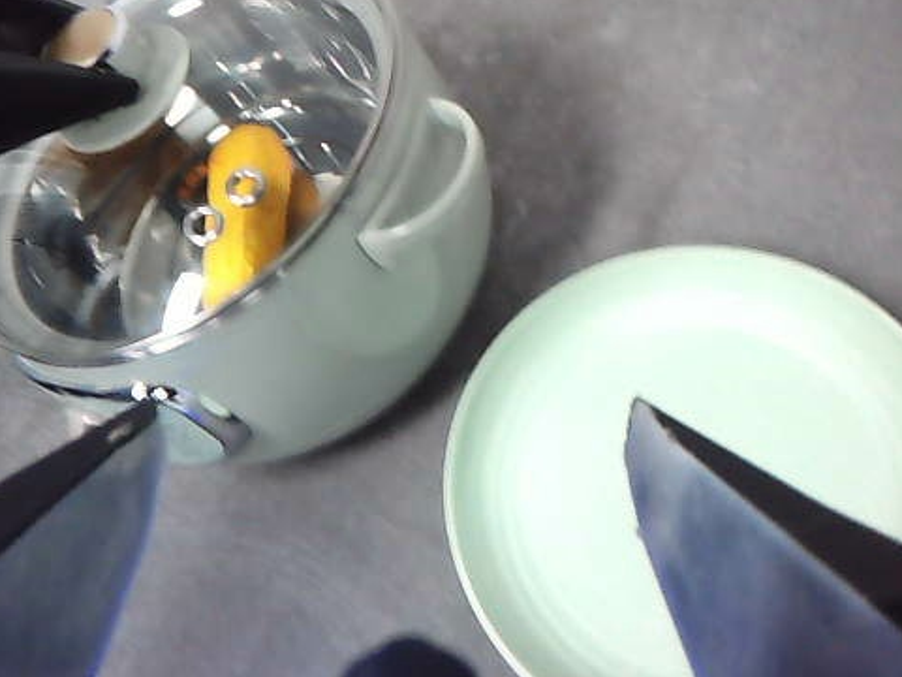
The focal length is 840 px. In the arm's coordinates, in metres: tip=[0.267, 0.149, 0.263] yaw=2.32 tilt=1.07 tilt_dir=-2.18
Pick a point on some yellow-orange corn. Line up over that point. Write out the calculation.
Yellow-orange corn: pixel (245, 207)
Where the gripper would land: below the image
Error right in the image ≈ -0.141 m
Error up in the image ≈ 0.217 m
Image right, in the arm's axes = (cos(yaw), sin(yaw)) = (cos(2.32), sin(2.32)) = (-0.681, 0.732)
Image up, in the arm's axes = (-sin(yaw), cos(yaw)) = (-0.732, -0.681)
Move = error right × image right + error up × image up = -0.141 × (-0.681, 0.732) + 0.217 × (-0.732, -0.681) = (-0.063, -0.251) m
Goal = tip + move = (0.267, 0.149) + (-0.063, -0.251) = (0.204, -0.102) m
Length of the move = √((-0.063)² + (-0.251)²) = 0.259 m
Lined up already (within 0.02 m)? 0.259 ≥ 0.02, so no
